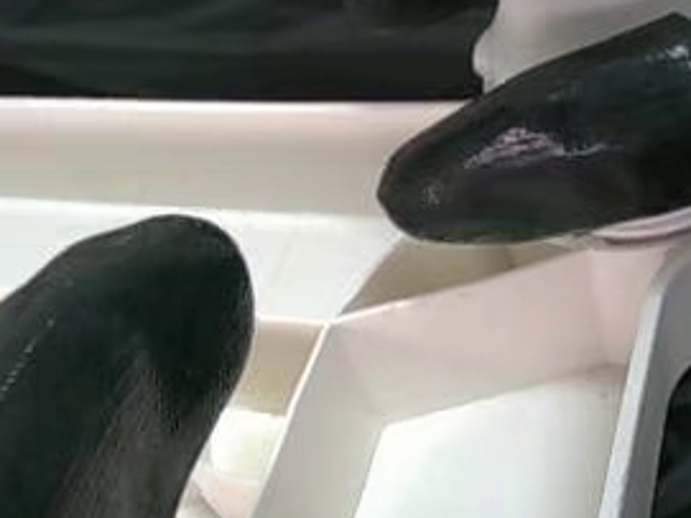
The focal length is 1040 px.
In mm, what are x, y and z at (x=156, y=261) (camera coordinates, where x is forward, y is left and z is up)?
(89, 16, 0)

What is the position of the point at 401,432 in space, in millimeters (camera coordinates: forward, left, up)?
(186, -10, -31)

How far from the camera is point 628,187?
13.0 cm

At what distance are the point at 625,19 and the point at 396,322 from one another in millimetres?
65

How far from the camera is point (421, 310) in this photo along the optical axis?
172 mm

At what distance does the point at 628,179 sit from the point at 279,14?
0.630 feet

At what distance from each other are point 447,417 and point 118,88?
0.519 ft

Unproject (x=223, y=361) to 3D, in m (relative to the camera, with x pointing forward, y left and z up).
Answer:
(0.097, 0.011, -0.009)

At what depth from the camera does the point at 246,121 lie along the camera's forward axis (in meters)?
0.220

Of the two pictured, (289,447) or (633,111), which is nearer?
(633,111)

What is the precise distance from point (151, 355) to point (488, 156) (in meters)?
0.071

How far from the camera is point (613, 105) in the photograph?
12.6 centimetres

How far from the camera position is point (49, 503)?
6.5 centimetres

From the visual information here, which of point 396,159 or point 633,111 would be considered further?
point 396,159

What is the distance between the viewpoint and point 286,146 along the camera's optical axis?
218mm

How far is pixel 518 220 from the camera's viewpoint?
0.145 meters

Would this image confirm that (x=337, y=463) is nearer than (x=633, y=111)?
No

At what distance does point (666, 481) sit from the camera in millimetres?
171

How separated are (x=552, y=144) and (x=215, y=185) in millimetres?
114

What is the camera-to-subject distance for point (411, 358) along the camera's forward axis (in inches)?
7.05

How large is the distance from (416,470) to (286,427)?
29 mm
